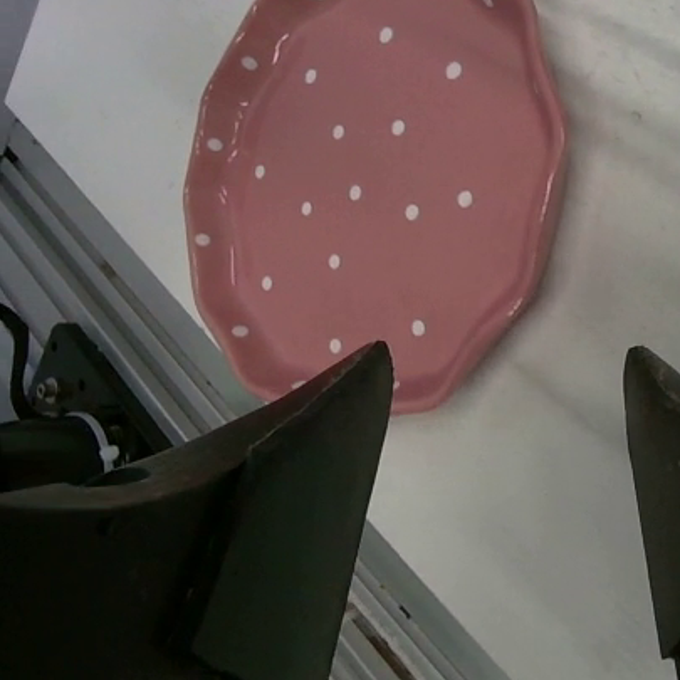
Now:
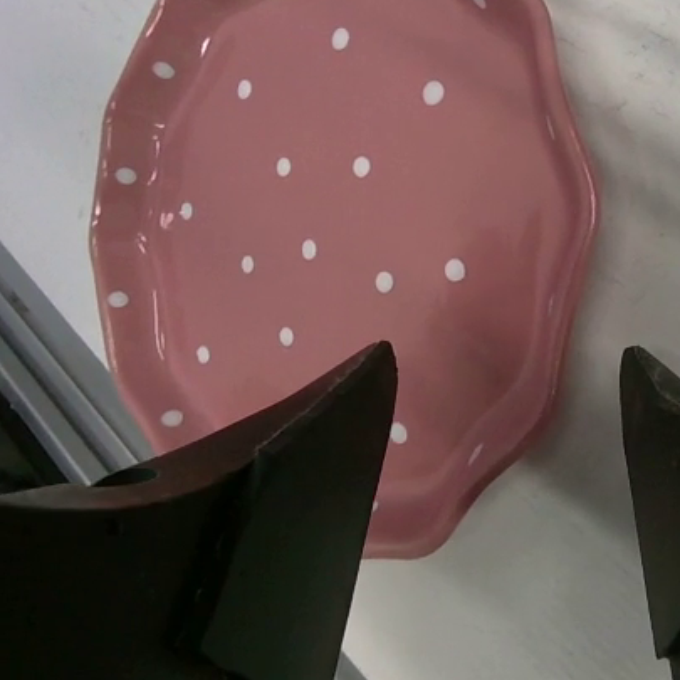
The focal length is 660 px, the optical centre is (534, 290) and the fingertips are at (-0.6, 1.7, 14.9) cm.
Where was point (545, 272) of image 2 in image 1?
[531, 195]
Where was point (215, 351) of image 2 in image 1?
[276, 280]
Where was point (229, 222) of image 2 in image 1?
[293, 177]
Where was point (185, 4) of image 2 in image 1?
[269, 13]
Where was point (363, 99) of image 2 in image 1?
[401, 79]
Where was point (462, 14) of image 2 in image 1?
[476, 13]
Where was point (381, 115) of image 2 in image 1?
[414, 89]
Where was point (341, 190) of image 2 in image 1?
[382, 146]
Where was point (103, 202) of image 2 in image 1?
[196, 163]
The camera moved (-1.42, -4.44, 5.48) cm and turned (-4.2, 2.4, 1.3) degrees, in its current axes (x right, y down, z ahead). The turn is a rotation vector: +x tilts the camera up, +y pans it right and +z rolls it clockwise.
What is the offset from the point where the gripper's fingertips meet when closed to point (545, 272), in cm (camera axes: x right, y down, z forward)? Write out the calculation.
In image 1: (531, 195)
Lens distortion: small
Without the rotation = (531, 195) rotated by (4.2, -2.4, -1.3) degrees = (500, 145)
Parallax in y = 145 − 272 = -127 px
Pixels from centre = 145 − 290 = -145 px
Depth = (focal length × move down − pixels from centre × move ahead) / parallax = (660 × (-4.44) − (-145) × 5.48) / (-127) = (-2930.4 − (-794.6)) / (-127) = -2135.8 / (-127) = 16.8 cm
Right of the camera = (x − centre x) × depth / focal length = (545 − 534) × 16.8 / 660 = 0.3 cm
Down from the camera = (y − centre y) × depth / focal length = (272 − 290) × 16.8 / 660 = -0.5 cm
From the fingertips = (right, down, depth) − fingertips = (0.3, -0.5, 16.8) − (-0.6, 1.7, 14.9) = (0.9, -2.2, 1.9) cm
Between the fingers? no
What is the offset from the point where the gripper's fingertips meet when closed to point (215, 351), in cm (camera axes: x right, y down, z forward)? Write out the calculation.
In image 1: (276, 280)
Lens distortion: small
Without the rotation = (276, 280) rotated by (4.2, -2.4, -1.3) degrees = (242, 237)
Parallax in y = 237 − 351 = -114 px
Pixels from centre = 237 − 290 = -53 px
Depth = (focal length × move down − pixels from centre × move ahead) / parallax = (660 × (-4.44) − (-53) × 5.48) / (-114) = (-2930.4 − (-290.44)) / (-114) = -2639.96 / (-114) = 23.2 cm
Right of the camera = (x − centre x) × depth / focal length = (215 − 534) × 23.2 / 660 = -11.2 cm
Down from the camera = (y − centre y) × depth / focal length = (351 − 290) × 23.2 / 660 = 2.1 cm
From the fingertips = (right, down, depth) − fingertips = (-11.2, 2.1, 23.2) − (-0.6, 1.7, 14.9) = (-10.6, 0.4, 8.3) cm
Between the fingers? no
